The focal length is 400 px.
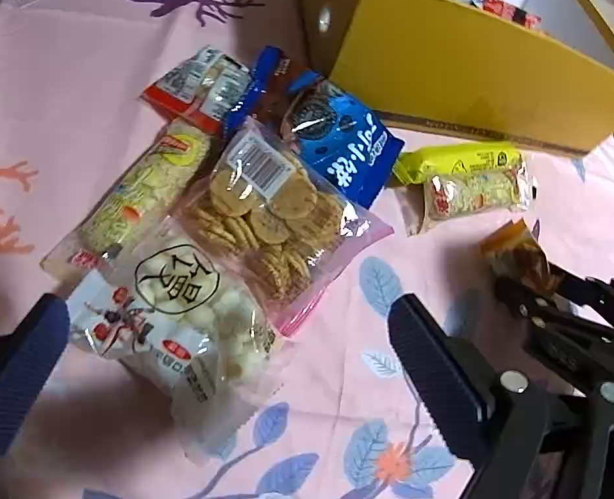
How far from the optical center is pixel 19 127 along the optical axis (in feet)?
0.691

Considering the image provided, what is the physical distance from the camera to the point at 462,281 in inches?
10.42

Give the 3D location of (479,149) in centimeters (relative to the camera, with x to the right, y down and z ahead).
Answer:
(13.6, -7.0, 28.3)

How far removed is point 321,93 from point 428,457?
23.7 cm

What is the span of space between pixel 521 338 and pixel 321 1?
283 millimetres

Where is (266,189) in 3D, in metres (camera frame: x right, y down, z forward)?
(-0.021, -0.032, 0.207)

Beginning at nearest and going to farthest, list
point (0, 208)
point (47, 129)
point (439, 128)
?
point (0, 208) → point (47, 129) → point (439, 128)

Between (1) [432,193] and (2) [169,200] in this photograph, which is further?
(1) [432,193]

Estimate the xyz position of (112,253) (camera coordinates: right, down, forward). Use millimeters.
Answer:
(-98, 4, 187)

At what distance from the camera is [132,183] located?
202mm

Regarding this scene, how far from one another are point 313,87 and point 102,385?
0.213 m

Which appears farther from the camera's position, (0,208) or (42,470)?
(0,208)

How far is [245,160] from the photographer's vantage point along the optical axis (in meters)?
0.205

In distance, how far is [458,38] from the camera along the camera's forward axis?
0.683 feet

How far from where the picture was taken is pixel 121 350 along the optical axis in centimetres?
16.2

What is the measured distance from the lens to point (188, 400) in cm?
16.0

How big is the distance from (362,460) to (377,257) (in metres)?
0.124

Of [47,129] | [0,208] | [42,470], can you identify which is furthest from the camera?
[47,129]

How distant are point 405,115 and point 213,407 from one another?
232 millimetres

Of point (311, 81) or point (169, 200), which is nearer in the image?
point (169, 200)

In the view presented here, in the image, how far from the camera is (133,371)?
189 mm

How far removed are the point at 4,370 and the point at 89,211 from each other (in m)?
0.167

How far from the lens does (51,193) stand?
206mm
